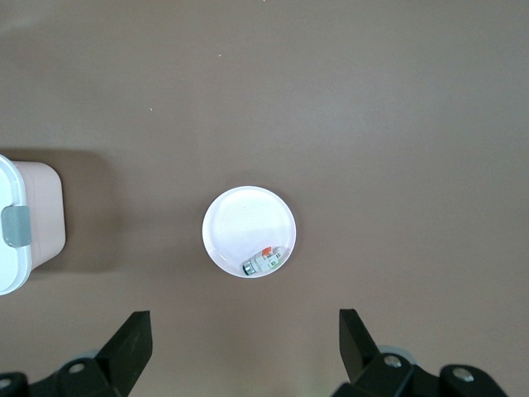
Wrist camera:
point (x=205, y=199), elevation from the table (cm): 0.0
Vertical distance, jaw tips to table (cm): 47.1
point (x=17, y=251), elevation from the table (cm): 15.1
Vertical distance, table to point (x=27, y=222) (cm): 14.1
